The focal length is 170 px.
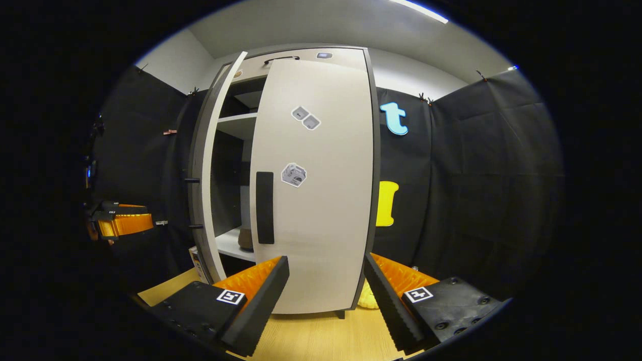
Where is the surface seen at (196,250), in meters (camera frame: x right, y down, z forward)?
(-0.388, 0.241, 0.346)

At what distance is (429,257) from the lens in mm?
849

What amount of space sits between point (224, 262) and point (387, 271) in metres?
0.662

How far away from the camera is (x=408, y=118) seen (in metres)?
0.991

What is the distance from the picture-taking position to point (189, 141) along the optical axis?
551mm

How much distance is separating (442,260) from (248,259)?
112.2 cm

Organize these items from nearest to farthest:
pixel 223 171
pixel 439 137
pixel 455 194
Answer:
pixel 223 171
pixel 455 194
pixel 439 137

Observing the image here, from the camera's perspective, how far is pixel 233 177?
0.620 metres

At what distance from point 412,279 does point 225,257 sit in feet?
2.232

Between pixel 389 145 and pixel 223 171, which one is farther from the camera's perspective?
pixel 389 145

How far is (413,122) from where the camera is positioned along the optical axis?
98.5cm

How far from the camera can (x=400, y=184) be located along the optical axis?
100.7cm

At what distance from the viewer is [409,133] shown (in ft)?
3.249

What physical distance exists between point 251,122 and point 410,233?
1214mm

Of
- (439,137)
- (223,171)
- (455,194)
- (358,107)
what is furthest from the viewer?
(439,137)

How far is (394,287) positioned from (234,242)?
556 mm

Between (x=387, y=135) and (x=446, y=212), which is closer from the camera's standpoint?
(x=446, y=212)

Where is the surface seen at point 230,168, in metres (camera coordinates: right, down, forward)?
(-0.376, -0.061, 0.602)

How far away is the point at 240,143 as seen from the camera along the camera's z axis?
25.86 inches

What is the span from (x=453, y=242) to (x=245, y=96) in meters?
1.403

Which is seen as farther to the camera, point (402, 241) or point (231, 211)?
point (402, 241)

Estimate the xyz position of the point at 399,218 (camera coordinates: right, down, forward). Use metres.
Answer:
(0.549, 0.300, 1.010)

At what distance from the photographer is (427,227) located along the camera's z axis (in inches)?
36.85
